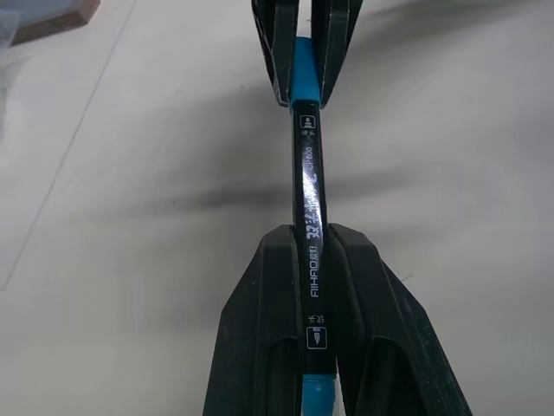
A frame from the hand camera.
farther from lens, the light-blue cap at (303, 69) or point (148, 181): Point (148, 181).
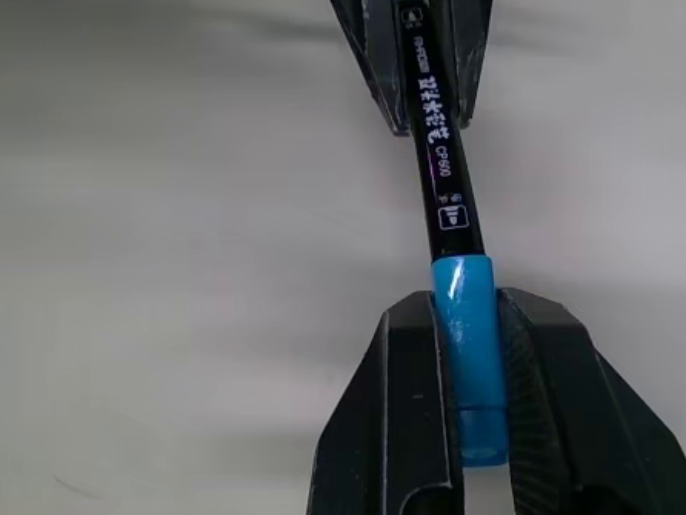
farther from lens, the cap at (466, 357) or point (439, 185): Point (439, 185).
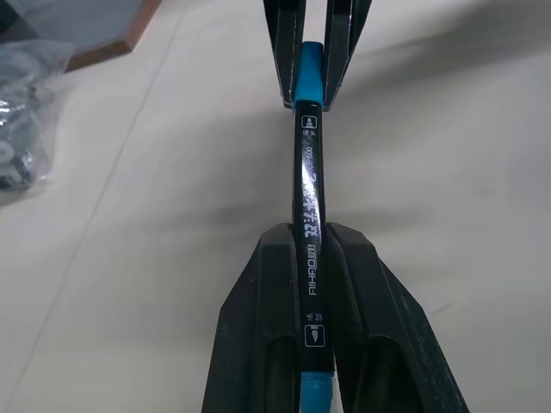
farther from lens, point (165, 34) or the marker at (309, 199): Point (165, 34).
